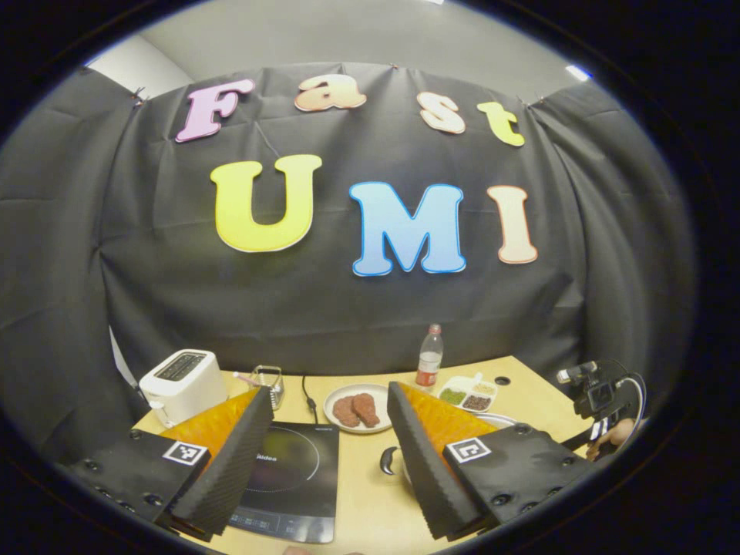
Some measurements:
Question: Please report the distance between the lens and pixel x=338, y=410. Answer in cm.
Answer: 52.6 centimetres.

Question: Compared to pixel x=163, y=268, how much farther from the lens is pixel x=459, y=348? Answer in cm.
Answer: 19.4 centimetres.

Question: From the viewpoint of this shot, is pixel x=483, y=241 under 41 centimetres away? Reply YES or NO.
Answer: NO.

